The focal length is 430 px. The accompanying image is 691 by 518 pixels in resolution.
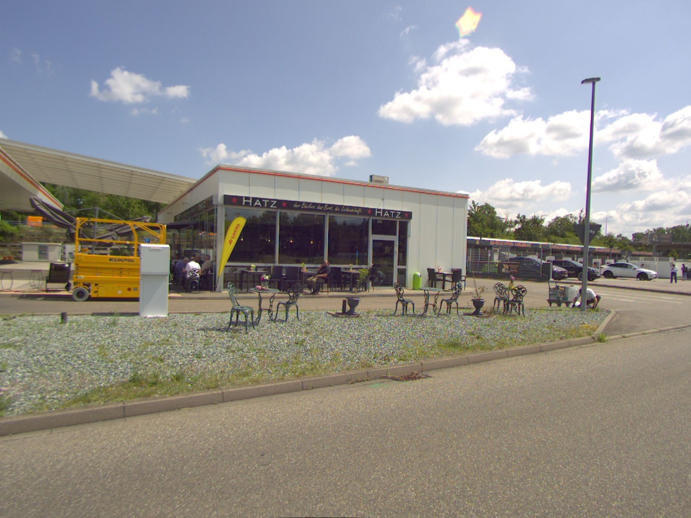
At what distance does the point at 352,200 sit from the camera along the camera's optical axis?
1789cm

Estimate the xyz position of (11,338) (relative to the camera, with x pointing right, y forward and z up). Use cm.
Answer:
(-484, 590, -111)

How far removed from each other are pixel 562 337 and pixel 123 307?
9.78 m

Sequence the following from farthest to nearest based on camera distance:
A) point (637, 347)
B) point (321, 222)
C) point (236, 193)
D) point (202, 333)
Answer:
point (321, 222) → point (236, 193) → point (637, 347) → point (202, 333)

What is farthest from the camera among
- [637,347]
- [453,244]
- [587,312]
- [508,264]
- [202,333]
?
[508,264]

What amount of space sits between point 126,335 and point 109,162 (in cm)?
1579

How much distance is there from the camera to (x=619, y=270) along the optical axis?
4332 cm

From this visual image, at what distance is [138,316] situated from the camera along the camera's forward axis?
8.38 meters

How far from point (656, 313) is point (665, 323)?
9.51ft

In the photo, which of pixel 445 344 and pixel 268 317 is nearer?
pixel 445 344

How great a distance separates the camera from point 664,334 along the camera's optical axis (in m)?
9.92

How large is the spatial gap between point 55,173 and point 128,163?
7970mm

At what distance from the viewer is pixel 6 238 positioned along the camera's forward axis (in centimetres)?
4311

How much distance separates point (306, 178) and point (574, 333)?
1088 centimetres

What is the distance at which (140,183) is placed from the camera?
965 inches

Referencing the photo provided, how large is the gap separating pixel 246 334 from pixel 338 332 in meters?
1.72

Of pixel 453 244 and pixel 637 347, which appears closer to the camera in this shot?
pixel 637 347

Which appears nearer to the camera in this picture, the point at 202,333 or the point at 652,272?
the point at 202,333

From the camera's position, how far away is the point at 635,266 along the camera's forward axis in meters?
42.9

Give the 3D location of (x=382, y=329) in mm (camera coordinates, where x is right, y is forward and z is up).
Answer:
(730, 8554, -1357)

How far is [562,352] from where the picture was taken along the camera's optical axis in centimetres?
769

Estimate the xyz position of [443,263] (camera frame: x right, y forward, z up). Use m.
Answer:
(4.62, 20.48, -0.22)

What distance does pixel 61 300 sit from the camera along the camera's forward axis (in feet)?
34.9
